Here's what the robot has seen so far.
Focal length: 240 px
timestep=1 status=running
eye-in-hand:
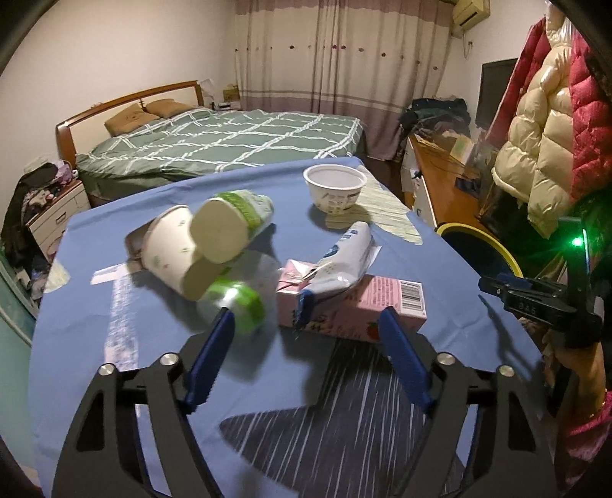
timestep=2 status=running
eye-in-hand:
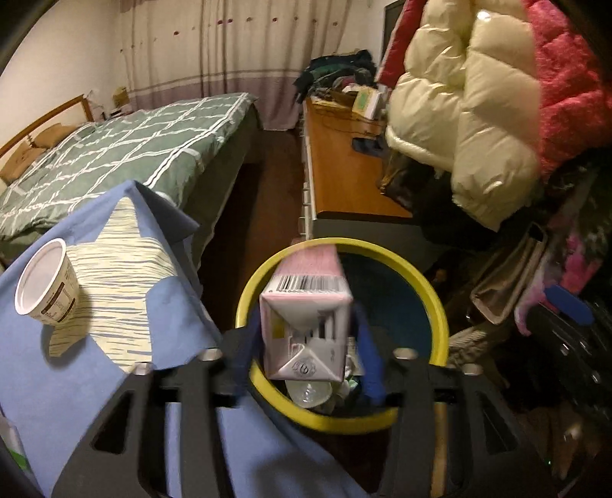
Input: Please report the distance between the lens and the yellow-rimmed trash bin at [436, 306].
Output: 9.5 inches
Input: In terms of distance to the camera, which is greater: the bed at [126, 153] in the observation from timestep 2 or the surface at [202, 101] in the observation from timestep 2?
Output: the surface at [202, 101] in the observation from timestep 2
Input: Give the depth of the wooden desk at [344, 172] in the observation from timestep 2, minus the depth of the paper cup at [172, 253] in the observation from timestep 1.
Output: 19.6 inches
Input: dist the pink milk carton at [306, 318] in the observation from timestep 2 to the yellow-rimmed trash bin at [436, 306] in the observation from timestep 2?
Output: 8.5 inches
